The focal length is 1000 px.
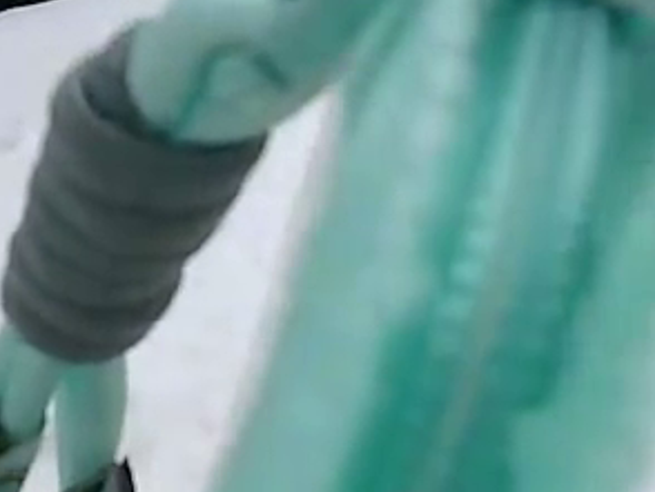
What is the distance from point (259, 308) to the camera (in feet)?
1.17

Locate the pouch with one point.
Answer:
(468,346)

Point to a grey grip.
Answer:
(112, 214)

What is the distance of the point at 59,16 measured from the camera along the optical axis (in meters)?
0.50

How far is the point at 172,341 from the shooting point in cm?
33.7

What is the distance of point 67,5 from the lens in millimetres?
512
